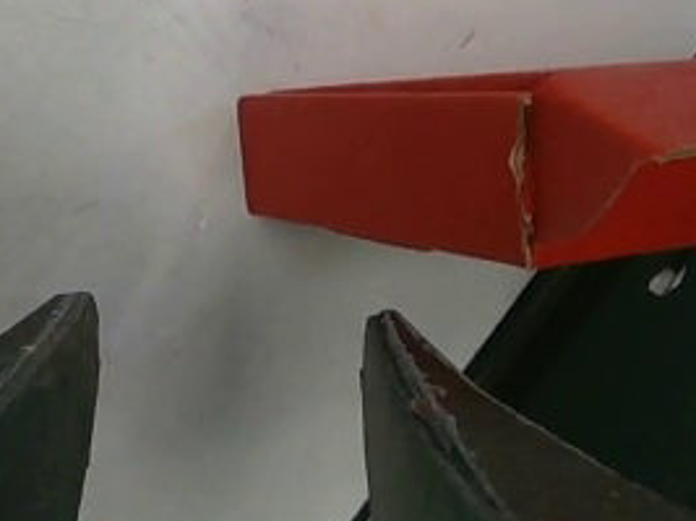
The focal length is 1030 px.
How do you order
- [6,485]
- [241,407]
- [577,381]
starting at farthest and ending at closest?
[577,381]
[241,407]
[6,485]

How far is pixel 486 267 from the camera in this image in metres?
0.246

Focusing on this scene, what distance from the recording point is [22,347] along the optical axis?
0.119 meters

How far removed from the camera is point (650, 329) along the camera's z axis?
0.282 m

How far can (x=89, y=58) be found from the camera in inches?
7.29

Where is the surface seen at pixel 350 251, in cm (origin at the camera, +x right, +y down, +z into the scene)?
(0.0, -0.2, 22.3)

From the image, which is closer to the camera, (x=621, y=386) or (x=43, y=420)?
(x=43, y=420)

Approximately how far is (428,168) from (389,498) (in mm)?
60

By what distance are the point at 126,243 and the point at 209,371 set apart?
32mm

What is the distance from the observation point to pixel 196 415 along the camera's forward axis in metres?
0.206

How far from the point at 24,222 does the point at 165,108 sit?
3.5 centimetres

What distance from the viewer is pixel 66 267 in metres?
0.187

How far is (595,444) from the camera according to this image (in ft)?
0.896

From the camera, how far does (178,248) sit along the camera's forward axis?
0.656 ft

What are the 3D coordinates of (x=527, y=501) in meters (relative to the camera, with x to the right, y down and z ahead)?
(0.014, 0.018, 0.081)

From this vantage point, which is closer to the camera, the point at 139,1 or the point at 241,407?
the point at 139,1

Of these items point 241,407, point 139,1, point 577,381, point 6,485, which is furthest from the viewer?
point 577,381

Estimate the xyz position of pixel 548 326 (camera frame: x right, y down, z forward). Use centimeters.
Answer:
(5.0, 1.6, 26.3)

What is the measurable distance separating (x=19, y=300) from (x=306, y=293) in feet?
0.202

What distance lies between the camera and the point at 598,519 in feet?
0.252

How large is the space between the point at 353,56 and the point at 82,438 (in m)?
0.111

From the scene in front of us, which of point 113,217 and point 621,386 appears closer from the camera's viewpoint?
point 113,217

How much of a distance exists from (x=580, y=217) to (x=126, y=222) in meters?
0.090
